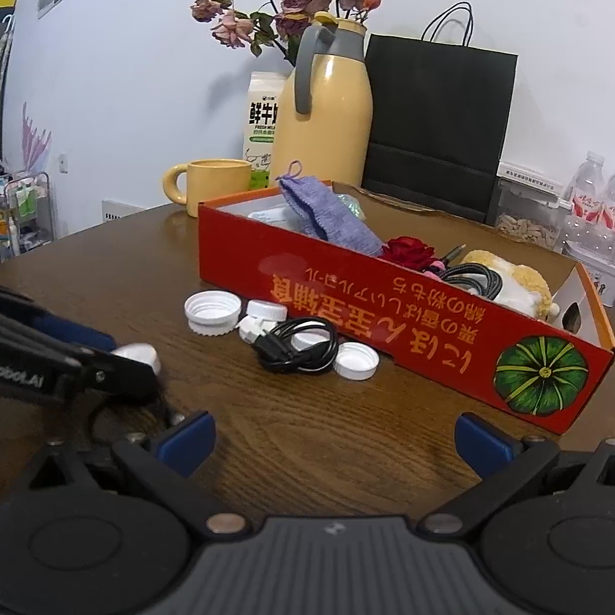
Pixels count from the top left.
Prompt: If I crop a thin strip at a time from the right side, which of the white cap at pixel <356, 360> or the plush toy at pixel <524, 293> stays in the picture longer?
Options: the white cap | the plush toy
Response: the white cap

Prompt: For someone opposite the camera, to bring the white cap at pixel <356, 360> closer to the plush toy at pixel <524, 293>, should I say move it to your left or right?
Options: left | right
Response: left

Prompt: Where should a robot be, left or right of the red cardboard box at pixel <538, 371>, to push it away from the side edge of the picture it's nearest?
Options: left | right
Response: right

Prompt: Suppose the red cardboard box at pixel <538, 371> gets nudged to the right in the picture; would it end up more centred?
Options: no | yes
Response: no

